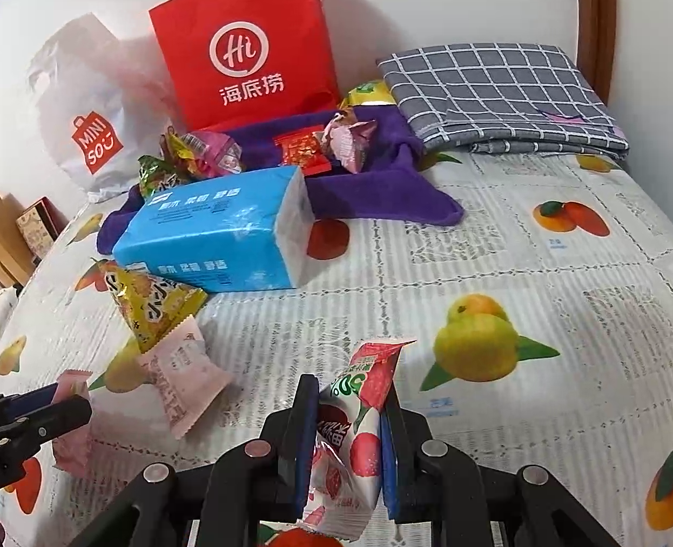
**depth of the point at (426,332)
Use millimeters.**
194 millimeters.

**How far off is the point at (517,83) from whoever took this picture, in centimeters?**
38.7 centimeters.

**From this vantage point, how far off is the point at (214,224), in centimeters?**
21.5 centimeters.

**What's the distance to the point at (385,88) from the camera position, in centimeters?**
42.6 centimeters.

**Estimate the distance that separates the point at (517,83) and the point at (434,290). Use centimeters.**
40.3 centimeters.

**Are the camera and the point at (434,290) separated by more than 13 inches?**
Nope.

